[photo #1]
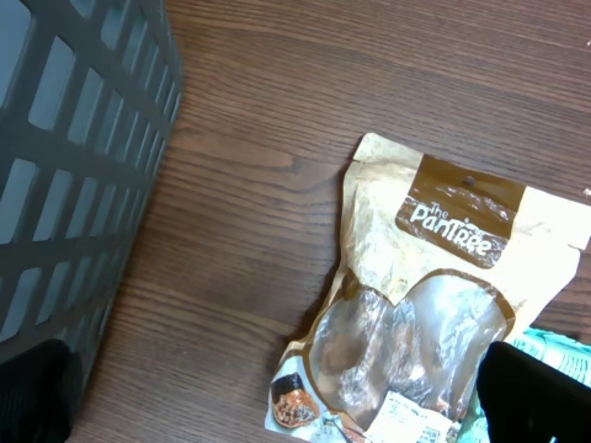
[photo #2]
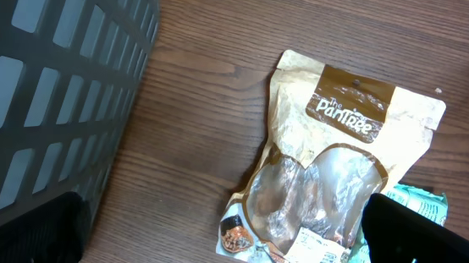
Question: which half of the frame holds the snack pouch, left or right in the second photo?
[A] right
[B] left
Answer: [A] right

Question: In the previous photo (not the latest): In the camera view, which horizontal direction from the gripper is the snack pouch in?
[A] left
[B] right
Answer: [B] right

